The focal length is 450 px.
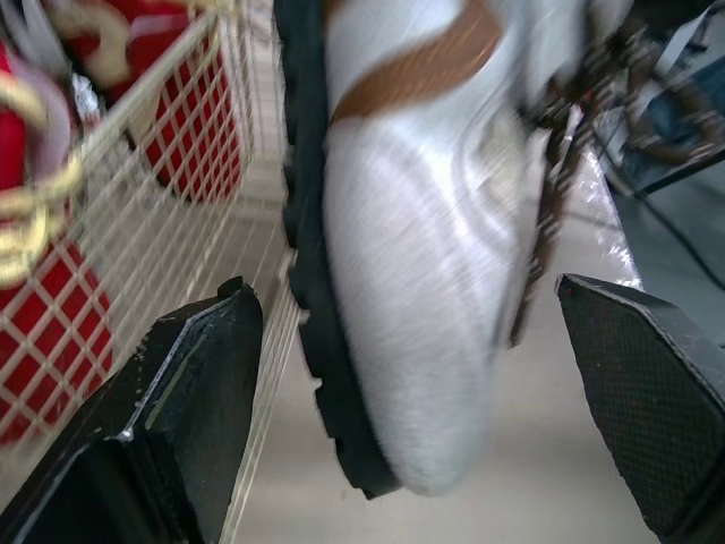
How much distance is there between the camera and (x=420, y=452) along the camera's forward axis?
3.11 inches

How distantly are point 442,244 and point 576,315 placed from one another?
42 millimetres

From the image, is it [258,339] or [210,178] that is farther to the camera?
[210,178]

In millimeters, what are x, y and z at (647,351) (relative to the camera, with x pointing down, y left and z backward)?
(13, -45, -70)

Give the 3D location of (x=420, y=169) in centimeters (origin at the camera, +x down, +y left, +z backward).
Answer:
(-1.6, -0.9, -7.4)

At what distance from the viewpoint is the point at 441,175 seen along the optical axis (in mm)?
76

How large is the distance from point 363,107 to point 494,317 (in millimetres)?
44

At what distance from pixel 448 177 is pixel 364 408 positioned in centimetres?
4.4

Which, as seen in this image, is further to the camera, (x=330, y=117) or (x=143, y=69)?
(x=143, y=69)

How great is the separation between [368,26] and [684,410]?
0.079 metres

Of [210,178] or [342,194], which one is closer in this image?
[342,194]

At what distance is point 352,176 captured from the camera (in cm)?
7.4

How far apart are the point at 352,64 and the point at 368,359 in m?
0.052

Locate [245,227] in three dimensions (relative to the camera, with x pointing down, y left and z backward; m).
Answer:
(-0.027, 0.081, -0.304)

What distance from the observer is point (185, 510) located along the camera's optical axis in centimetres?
6.1

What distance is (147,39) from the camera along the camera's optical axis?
0.606 ft

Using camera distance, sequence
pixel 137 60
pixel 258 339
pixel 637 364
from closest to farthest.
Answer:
pixel 637 364, pixel 258 339, pixel 137 60

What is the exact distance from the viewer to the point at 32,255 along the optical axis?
108 mm

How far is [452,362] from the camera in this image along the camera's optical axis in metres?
0.077

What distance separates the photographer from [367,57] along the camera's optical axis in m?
0.078

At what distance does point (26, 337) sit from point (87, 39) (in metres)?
0.128

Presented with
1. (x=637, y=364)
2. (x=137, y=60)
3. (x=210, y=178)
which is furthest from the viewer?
(x=210, y=178)

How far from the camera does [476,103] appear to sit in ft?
0.268
